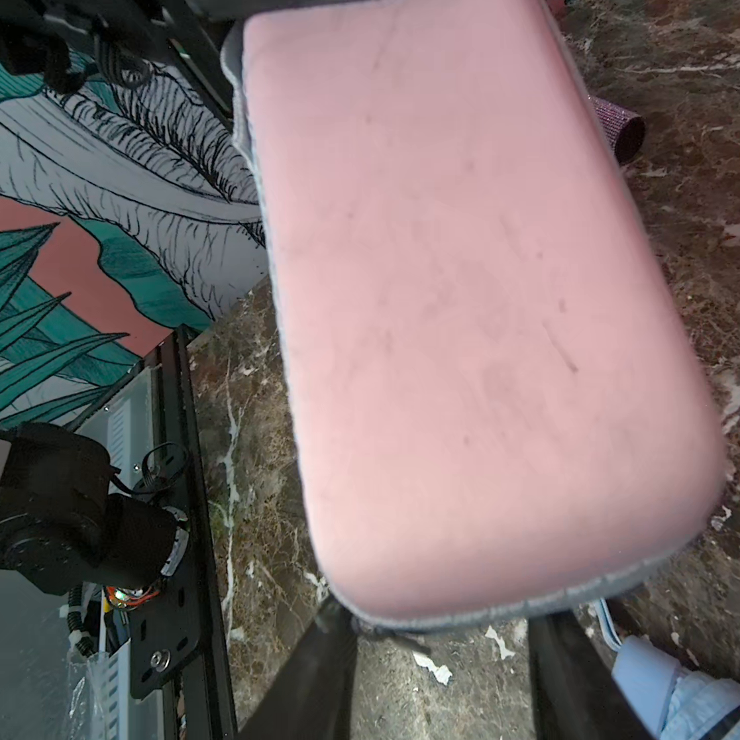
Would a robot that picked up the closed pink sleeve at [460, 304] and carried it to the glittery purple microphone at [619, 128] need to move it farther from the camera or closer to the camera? farther
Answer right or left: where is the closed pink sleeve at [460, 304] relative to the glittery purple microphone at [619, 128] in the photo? left
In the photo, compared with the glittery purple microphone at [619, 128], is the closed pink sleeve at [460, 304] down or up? down
